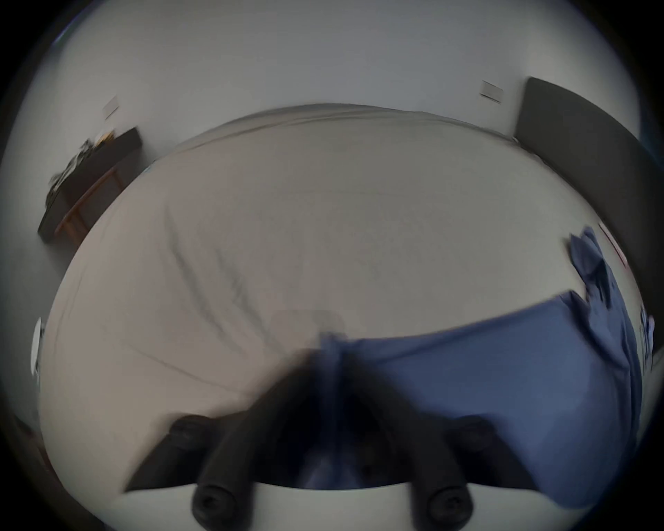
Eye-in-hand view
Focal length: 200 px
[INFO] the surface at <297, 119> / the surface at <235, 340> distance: 68.6 centimetres
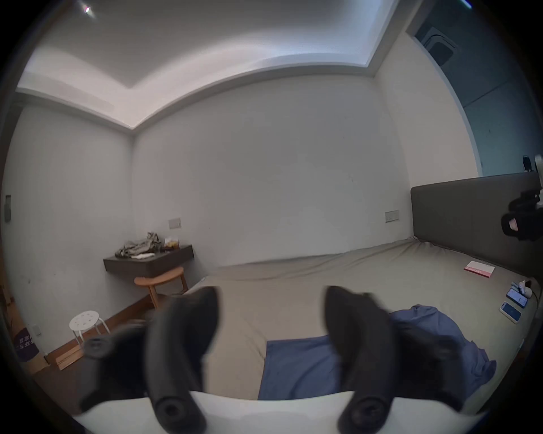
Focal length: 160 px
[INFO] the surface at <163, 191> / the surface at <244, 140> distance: 107.8 centimetres
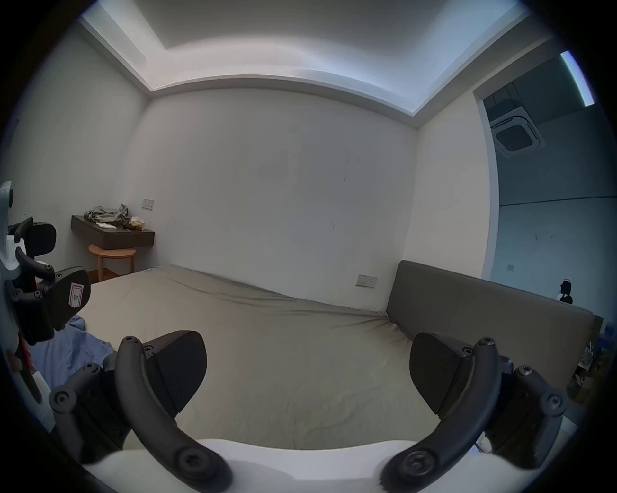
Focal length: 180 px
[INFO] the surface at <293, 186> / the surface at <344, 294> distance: 98.3 centimetres
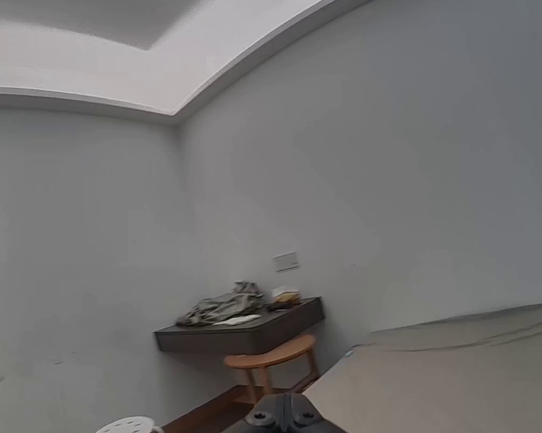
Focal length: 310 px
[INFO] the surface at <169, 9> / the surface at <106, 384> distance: 236.6 centimetres
